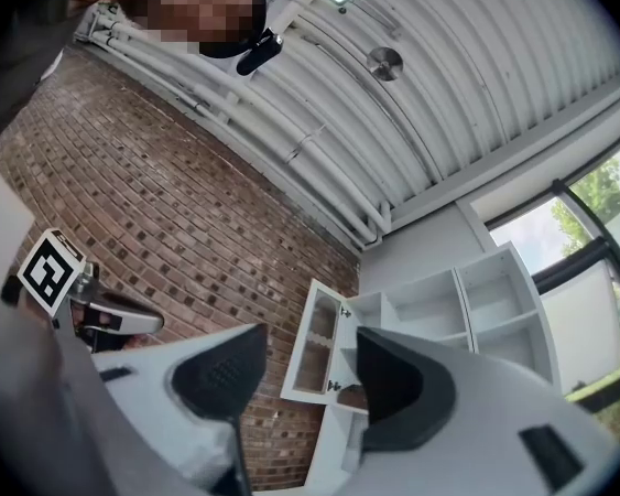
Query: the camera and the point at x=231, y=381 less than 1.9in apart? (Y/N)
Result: N
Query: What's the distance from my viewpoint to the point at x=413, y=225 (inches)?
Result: It's about 55.7in away.
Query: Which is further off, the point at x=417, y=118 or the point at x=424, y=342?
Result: The point at x=417, y=118.
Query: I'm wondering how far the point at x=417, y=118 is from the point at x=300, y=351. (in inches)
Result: About 68.8in, straight-line.
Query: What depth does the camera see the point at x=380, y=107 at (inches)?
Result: The depth is 38.6in.
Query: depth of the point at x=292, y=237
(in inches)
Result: Close to 46.7in.
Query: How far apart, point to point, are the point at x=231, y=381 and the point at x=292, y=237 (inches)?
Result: Just about 44.7in.
